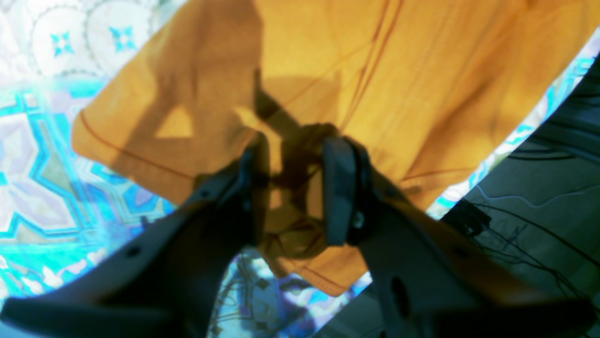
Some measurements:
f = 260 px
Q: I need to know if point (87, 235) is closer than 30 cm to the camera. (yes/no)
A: yes
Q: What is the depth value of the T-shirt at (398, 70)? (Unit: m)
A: The camera is separated from the T-shirt at (398, 70) by 0.125 m.
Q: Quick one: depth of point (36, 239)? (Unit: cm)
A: From the lens, point (36, 239) is about 14.9 cm away.
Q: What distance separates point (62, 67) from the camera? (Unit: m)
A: The distance from the camera to point (62, 67) is 0.118 m.
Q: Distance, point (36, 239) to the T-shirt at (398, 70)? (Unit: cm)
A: The vector from point (36, 239) to the T-shirt at (398, 70) has a length of 22.6 cm.
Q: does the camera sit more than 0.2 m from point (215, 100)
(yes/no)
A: no
